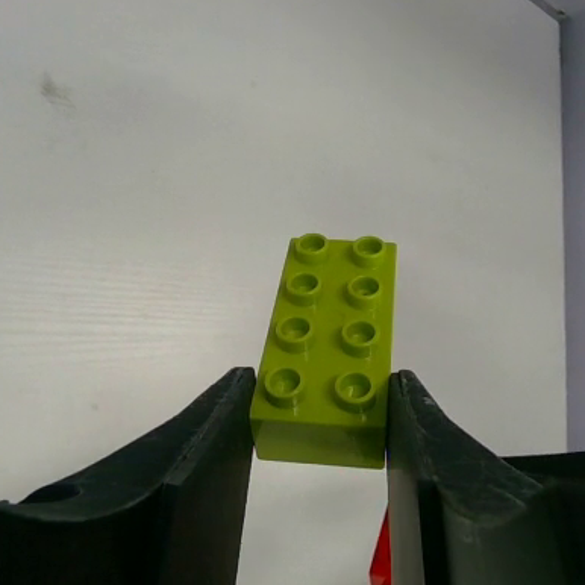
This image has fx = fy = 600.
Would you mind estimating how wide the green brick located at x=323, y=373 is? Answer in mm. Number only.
29
